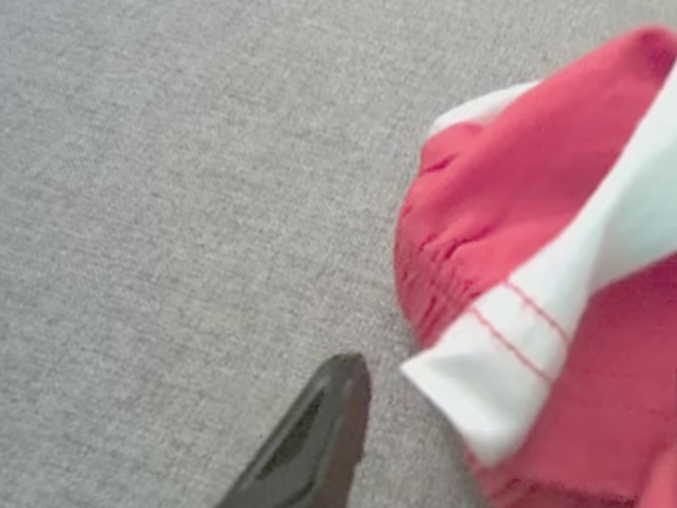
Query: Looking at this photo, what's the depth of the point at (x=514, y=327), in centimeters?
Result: The point at (x=514, y=327) sits about 10.6 cm away.
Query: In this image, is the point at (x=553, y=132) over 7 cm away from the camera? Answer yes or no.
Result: yes
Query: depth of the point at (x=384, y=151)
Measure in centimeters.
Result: Somewhere near 19.5 cm.
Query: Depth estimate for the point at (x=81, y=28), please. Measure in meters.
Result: 0.232 m or so.
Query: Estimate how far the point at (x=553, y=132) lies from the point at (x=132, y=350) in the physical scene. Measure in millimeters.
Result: It comes to 90 mm.
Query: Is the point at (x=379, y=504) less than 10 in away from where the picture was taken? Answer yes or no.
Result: yes
